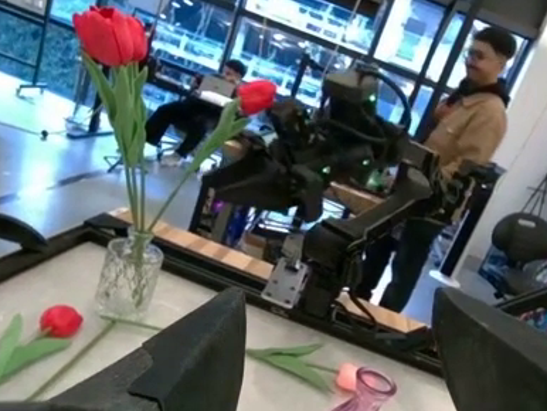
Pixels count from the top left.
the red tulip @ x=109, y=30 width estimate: 0.063 m
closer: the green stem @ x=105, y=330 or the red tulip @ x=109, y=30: the red tulip
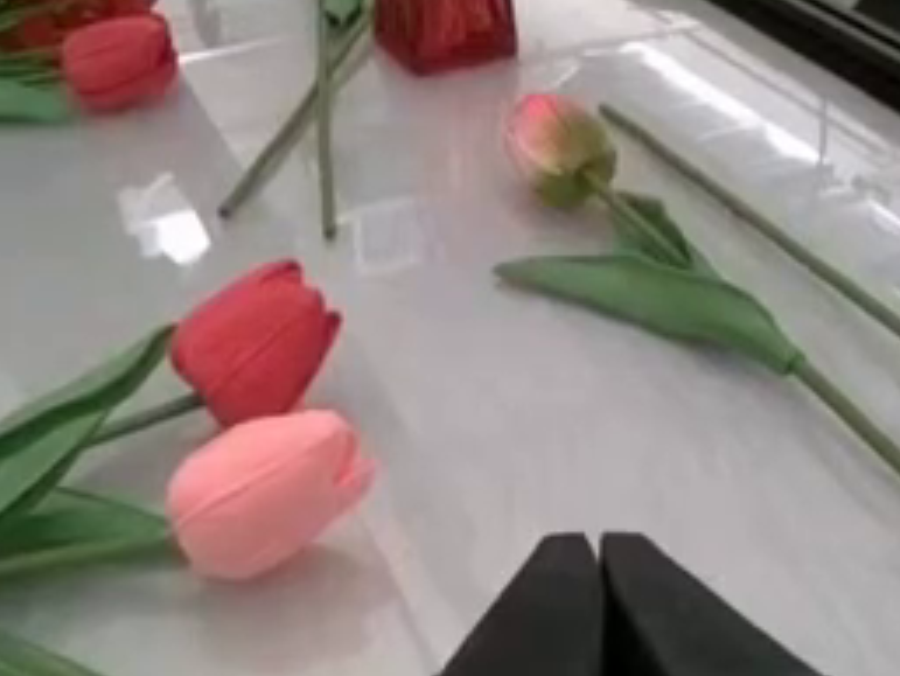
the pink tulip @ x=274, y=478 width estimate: 0.030 m
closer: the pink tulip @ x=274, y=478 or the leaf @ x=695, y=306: the pink tulip
